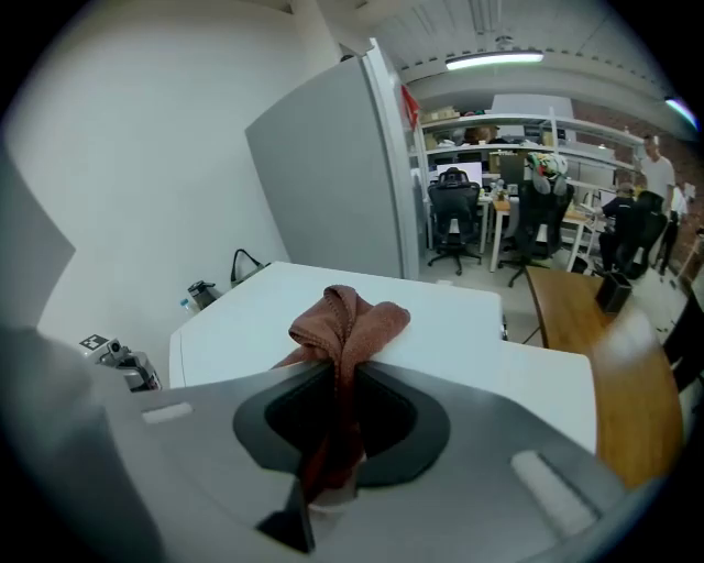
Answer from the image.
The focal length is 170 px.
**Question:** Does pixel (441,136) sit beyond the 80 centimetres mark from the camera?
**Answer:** yes

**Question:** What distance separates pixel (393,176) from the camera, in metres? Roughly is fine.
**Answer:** 0.39 metres

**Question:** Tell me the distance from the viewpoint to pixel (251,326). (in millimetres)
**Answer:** 209 millimetres

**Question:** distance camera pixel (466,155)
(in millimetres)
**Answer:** 2057 millimetres

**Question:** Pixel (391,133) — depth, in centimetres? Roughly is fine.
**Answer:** 32 centimetres

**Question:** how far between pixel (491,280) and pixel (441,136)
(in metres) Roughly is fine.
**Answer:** 2.46 metres

